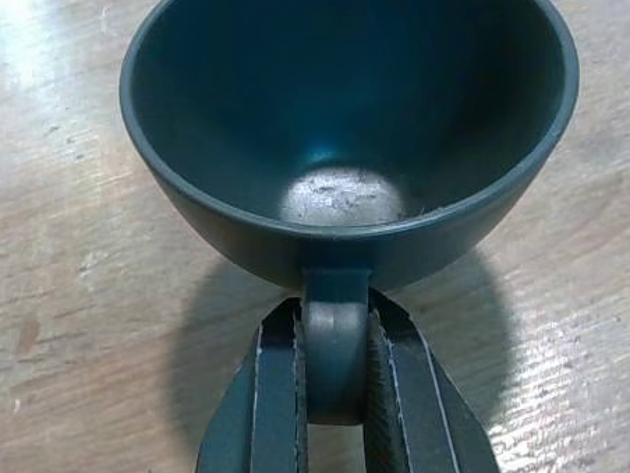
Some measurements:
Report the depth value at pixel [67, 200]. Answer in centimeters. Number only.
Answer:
22.6
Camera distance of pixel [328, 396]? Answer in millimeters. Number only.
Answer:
89
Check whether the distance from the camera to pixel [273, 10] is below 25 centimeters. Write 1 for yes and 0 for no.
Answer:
1
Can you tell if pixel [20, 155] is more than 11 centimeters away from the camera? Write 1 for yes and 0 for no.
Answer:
1
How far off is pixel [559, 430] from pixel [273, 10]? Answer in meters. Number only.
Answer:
0.128
